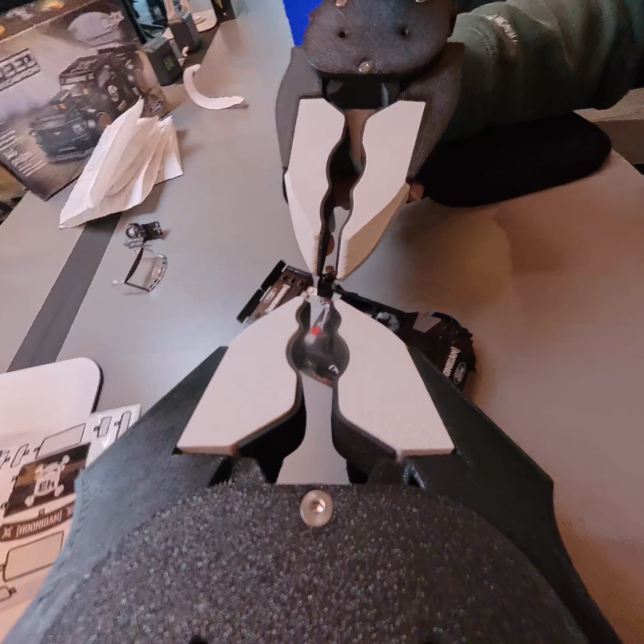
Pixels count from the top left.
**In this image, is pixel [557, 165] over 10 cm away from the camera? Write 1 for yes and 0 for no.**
1

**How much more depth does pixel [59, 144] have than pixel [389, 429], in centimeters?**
About 31.2 cm

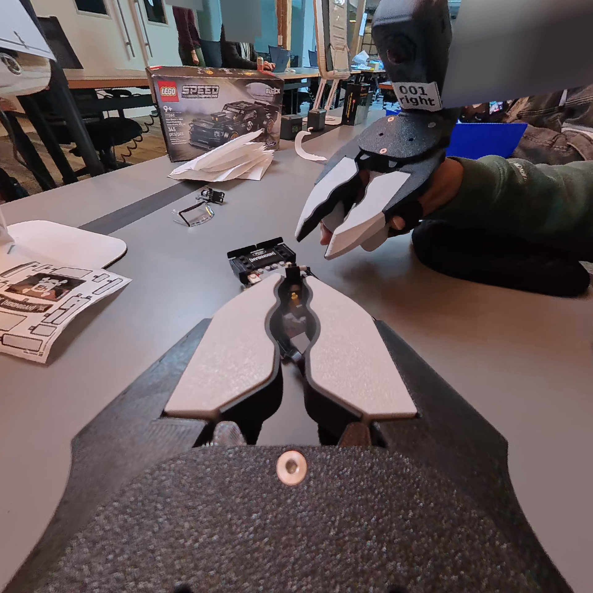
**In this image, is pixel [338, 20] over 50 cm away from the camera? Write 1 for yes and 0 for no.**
1

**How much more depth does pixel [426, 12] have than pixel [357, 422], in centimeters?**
About 8.4 cm

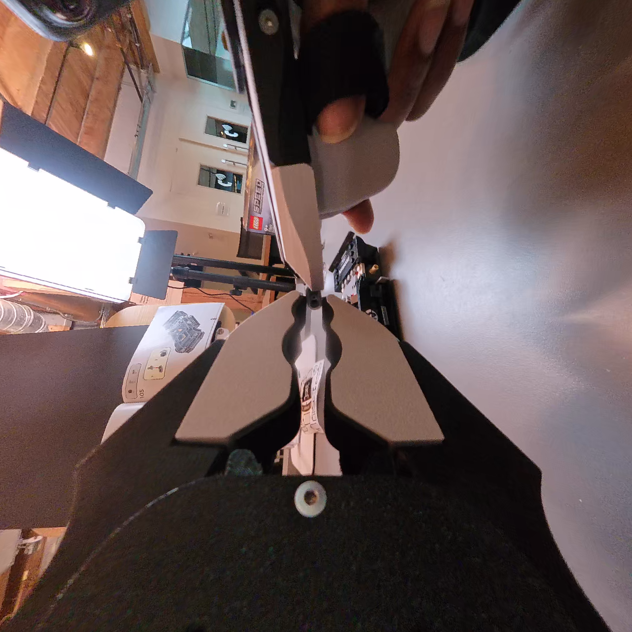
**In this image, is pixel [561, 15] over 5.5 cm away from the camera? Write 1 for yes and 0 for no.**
1

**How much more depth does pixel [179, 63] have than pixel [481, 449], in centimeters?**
About 478.6 cm

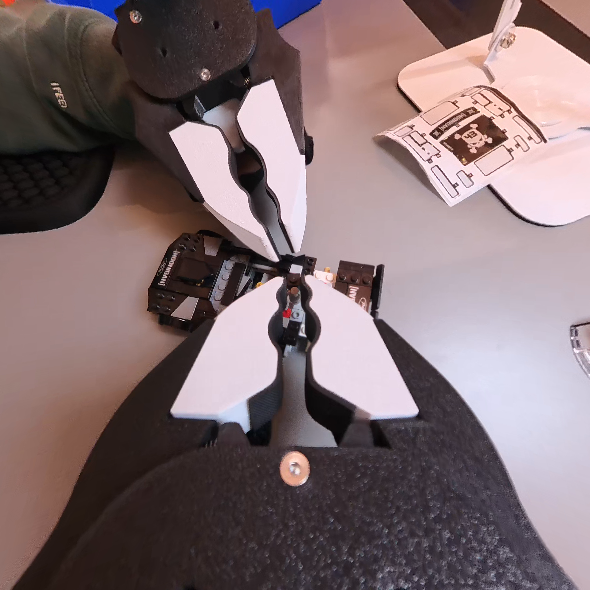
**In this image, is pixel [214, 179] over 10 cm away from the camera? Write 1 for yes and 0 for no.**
1

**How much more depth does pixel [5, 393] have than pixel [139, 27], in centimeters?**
About 6.0 cm

